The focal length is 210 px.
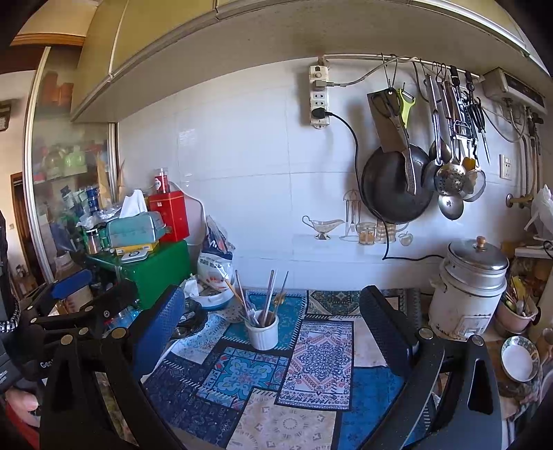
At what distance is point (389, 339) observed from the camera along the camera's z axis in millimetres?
77

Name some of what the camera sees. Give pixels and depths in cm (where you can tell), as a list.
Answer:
- pan [394, 187]: 48.9 cm
- white ribbed cup [262, 334]: 52.1 cm
- white rice cooker [467, 298]

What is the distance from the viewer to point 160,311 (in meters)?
0.09

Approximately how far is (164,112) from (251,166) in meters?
0.47

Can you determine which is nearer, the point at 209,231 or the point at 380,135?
the point at 380,135

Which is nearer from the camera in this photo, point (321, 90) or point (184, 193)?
point (321, 90)

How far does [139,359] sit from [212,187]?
72.3 cm

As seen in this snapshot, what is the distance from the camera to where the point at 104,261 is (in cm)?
59.4

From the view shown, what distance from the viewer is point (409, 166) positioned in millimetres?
437

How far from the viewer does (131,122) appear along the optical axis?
777mm

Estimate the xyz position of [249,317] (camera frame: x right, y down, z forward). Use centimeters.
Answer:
(-5.9, 24.9, 56.6)

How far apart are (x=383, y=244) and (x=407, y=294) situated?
21.4 centimetres

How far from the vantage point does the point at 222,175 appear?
2.350 feet

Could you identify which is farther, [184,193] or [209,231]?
[184,193]

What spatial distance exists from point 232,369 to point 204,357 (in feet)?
0.32

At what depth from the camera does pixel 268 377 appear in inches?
17.64

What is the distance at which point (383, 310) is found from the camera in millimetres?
87

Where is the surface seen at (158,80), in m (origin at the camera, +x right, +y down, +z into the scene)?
(-0.375, -0.498, 0.516)
